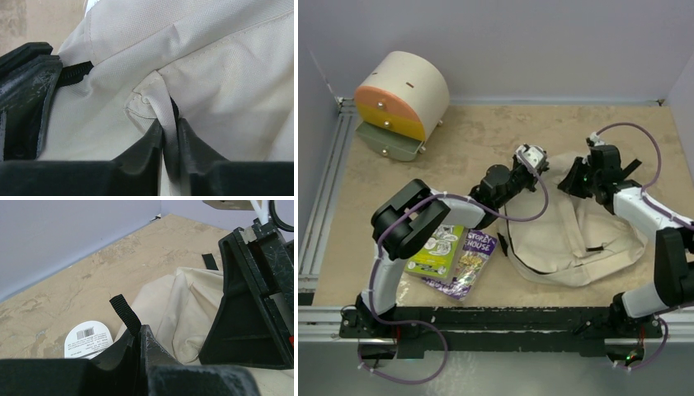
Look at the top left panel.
[request] The gripper needs to line up with the cream fabric located at (167, 111); what side-to-side move does that take? Roughly is fine.
[reply] My estimate is 2 millimetres to the left.
[request] Distance of the cream fabric located at (167, 111) from the lens? Roughly is fine.
[reply] Maybe 129 millimetres.
